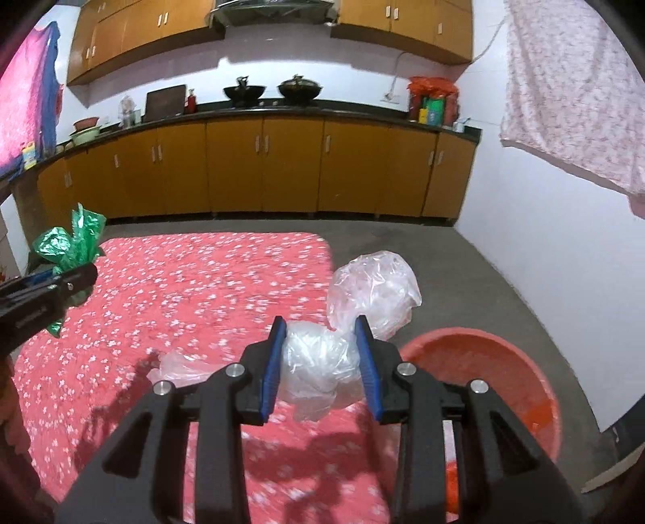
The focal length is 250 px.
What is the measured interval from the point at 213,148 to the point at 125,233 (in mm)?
923

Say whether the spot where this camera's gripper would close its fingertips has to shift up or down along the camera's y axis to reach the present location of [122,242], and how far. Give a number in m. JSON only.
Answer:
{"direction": "up", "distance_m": 0.081}

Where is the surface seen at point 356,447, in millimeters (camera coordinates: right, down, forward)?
(31, 165, 175)

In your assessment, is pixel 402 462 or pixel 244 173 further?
pixel 244 173

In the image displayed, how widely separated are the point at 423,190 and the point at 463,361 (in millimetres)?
1592

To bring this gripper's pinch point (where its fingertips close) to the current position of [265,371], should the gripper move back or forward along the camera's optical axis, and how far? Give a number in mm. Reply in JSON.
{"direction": "back", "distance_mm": 48}

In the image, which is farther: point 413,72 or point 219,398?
point 413,72

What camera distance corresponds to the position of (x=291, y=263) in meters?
0.407

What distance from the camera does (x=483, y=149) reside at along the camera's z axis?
138.2cm

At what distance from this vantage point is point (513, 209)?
117.6 centimetres

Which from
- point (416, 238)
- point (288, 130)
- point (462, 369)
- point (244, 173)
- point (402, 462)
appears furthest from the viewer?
point (416, 238)

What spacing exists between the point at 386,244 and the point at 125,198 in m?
1.933

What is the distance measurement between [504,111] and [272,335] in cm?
188.5

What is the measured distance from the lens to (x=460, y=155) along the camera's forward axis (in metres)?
1.488

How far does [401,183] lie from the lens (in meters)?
1.609

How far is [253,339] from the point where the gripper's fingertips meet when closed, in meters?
0.172

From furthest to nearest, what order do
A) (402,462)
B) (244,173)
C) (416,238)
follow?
(416,238) > (244,173) > (402,462)

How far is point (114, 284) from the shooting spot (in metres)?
0.314

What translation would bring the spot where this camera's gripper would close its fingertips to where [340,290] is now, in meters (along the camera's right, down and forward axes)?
(0.009, -0.021, 0.009)

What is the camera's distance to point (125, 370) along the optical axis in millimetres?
199

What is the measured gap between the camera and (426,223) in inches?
72.89

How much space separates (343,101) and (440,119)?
79.7 cm

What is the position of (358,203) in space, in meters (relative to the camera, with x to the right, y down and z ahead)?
(0.254, -0.410, 1.684)

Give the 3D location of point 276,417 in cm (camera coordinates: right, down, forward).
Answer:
(-4.2, 14.5, 19.6)

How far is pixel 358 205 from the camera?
1.693 metres

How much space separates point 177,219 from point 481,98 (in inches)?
97.94

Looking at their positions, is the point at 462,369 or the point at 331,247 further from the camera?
the point at 331,247
